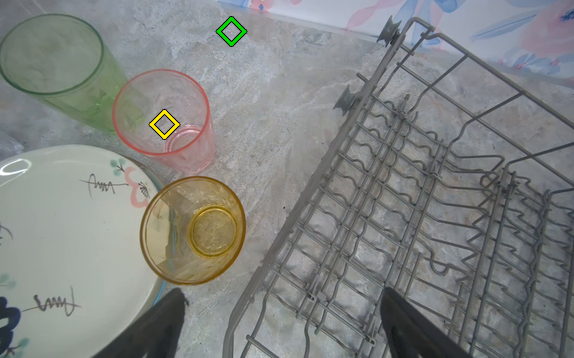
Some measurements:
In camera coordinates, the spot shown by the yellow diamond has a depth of 10.7 inches.
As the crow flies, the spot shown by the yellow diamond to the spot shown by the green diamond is 7.2 inches.
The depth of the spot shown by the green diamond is 12.8 inches.
